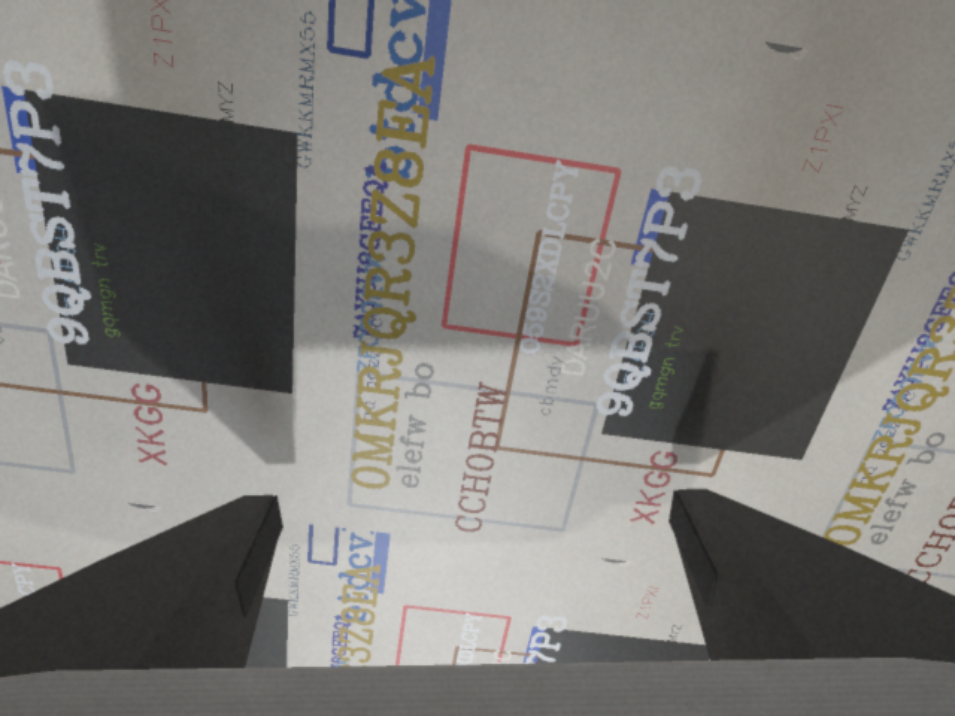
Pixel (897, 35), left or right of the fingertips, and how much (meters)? right: 0.064 m
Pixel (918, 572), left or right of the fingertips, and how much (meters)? right: 0.101 m
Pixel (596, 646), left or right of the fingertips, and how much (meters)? right: 0.030 m
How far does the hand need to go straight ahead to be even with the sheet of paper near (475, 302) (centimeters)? 0.9 cm
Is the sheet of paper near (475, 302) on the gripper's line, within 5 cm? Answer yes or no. yes
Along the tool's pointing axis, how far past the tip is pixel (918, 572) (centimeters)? 0.8 cm
